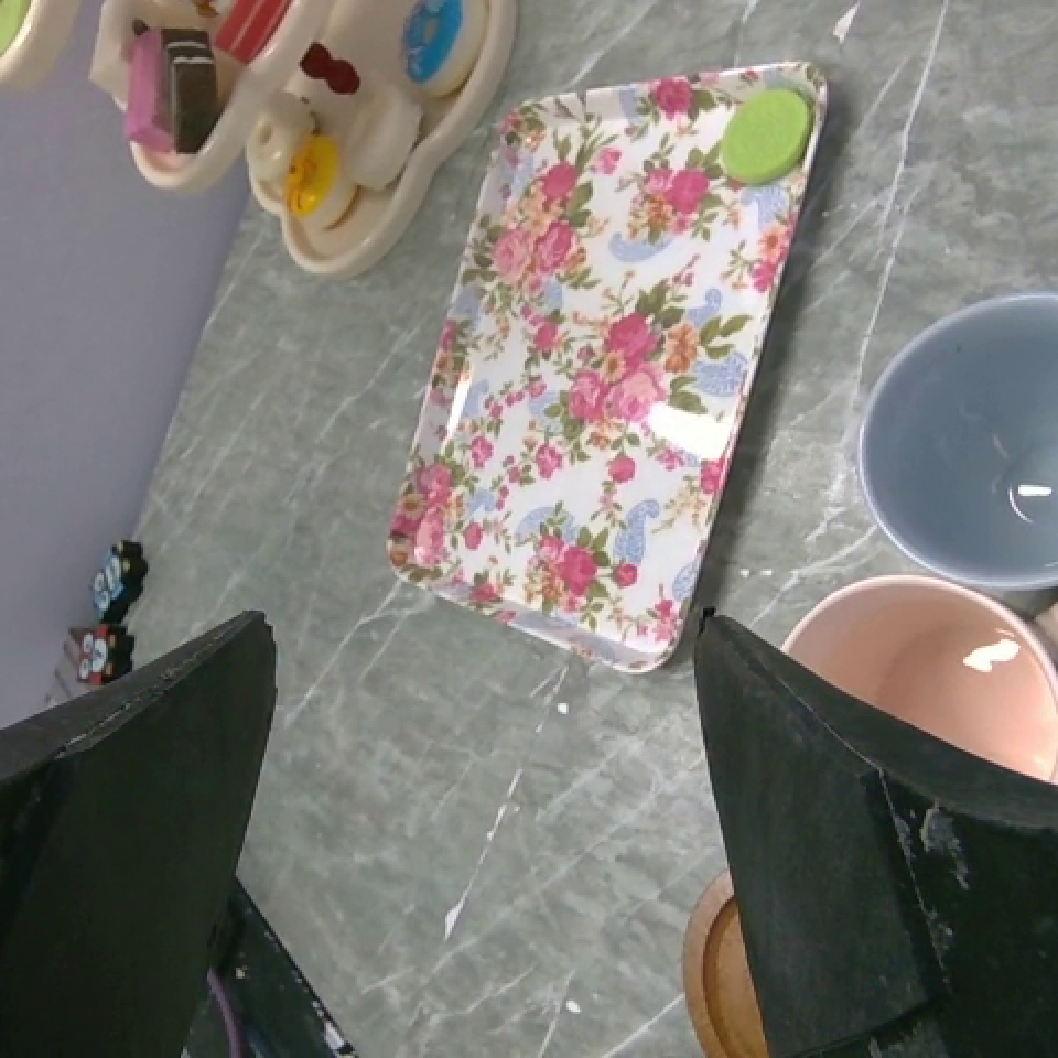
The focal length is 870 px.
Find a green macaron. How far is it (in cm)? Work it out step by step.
Position in the image: (770, 131)
Edges: (751, 183), (782, 89)
Apparent size = √((782 − 751)² + (183 − 89)²) = 99 px
True size ≈ 4.6 cm
Depth = focal length × true size / apparent size = 870 × 4.6 / 99 = 40.4 cm
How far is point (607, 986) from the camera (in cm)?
40.9
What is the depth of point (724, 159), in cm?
42.7
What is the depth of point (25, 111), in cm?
66.1
